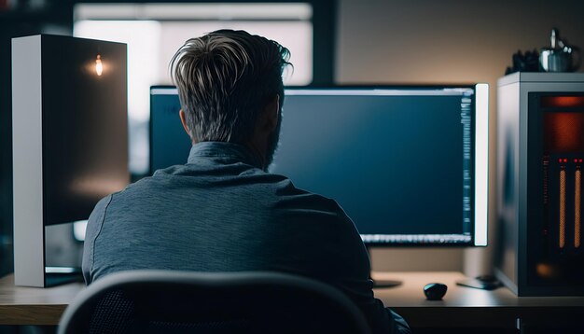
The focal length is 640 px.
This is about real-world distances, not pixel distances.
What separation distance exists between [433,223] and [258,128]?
0.76m

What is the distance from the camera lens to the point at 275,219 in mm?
923

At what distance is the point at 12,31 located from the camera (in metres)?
1.92

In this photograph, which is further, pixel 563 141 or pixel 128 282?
pixel 563 141

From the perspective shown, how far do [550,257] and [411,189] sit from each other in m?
0.38

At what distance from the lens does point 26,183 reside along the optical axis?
1.56m

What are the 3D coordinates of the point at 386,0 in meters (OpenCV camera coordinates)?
(0.28, -0.49, 1.91)

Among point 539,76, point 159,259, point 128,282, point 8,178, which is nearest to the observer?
point 128,282

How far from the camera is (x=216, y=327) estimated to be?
83 cm

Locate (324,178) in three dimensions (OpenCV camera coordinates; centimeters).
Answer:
(9, 3, 171)

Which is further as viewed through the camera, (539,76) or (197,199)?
(539,76)

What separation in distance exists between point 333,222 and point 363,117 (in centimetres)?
78

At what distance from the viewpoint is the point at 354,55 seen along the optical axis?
1913 mm

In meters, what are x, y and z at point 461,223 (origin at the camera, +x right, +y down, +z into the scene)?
(0.45, 0.15, 1.71)

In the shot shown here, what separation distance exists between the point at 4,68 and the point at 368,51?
1.05 meters

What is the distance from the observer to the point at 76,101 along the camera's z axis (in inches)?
65.0

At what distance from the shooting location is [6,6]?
2.05m

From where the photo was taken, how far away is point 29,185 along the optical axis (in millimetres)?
1562

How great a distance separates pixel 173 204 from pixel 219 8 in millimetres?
1175

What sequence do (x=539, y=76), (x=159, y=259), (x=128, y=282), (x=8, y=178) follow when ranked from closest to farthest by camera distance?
(x=128, y=282) < (x=159, y=259) < (x=539, y=76) < (x=8, y=178)

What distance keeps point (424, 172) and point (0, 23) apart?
52.8 inches

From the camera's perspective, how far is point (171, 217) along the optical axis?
3.05 ft
